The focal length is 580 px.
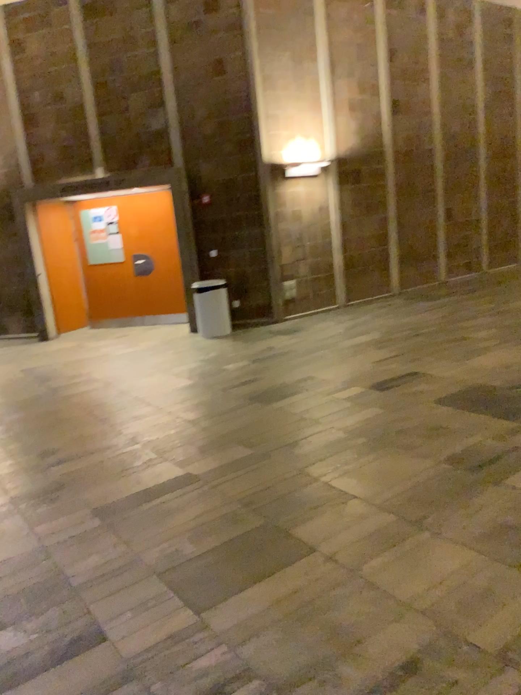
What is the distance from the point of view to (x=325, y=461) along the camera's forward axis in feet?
11.0

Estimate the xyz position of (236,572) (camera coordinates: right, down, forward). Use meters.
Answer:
(-0.10, 0.96, 2.37)

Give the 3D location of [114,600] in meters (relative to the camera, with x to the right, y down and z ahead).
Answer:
(-0.57, 1.02, 2.27)

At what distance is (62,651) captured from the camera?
6.66 ft

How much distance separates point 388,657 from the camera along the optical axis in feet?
6.05

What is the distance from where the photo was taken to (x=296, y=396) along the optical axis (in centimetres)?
456

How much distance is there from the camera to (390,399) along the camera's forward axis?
4270mm

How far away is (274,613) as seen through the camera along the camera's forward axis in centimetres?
210

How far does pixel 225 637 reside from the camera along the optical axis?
201 cm

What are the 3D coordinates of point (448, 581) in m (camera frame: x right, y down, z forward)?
(0.71, 0.91, 2.18)

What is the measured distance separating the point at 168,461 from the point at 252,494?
2.52 feet

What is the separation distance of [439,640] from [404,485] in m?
1.11

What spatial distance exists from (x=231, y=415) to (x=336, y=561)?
6.71ft

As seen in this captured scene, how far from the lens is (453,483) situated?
2.92 meters

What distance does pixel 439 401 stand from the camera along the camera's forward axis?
4.09 metres

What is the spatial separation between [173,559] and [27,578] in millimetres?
639

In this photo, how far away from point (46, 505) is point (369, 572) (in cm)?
184
